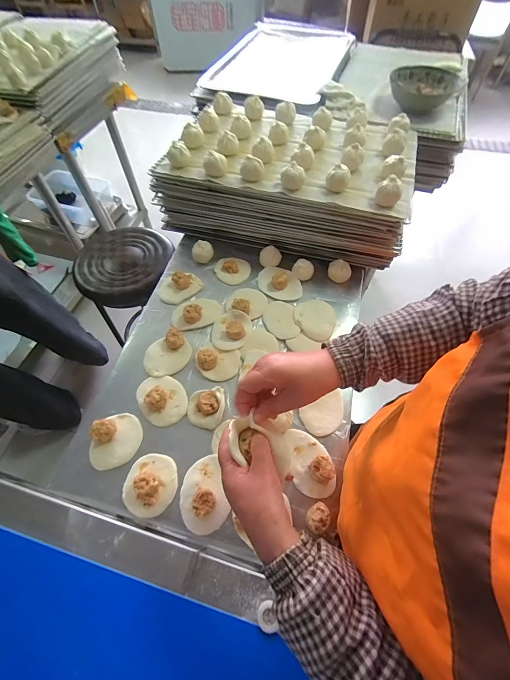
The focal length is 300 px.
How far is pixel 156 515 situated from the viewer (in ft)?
1.62

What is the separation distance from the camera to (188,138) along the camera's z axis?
773mm

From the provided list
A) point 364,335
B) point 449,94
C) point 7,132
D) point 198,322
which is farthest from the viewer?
point 7,132

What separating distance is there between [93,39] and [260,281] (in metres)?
1.40

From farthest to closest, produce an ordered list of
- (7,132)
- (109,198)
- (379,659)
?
(109,198) → (7,132) → (379,659)

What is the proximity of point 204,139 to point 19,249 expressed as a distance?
2.605 ft

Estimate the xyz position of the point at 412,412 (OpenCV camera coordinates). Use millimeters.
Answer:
(136, 62, 261)

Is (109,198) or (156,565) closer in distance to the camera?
(156,565)

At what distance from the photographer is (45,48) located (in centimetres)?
107.9

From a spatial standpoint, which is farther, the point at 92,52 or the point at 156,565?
the point at 92,52

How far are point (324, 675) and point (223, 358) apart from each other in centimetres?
47.3

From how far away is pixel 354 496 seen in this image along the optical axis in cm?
36.0

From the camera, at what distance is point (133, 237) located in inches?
40.96

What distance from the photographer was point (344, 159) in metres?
0.69

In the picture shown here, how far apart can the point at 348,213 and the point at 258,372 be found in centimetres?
48.7

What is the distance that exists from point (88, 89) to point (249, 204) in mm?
1143

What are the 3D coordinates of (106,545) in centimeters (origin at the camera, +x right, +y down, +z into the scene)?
(-21.7, 30.1, 44.6)

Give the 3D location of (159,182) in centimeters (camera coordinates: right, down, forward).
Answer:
(-23.3, -38.6, 74.7)

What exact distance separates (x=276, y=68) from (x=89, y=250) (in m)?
1.17

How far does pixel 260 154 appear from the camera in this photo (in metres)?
0.72

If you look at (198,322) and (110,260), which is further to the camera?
(110,260)

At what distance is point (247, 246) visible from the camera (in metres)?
0.80

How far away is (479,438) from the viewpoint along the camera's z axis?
0.626 ft
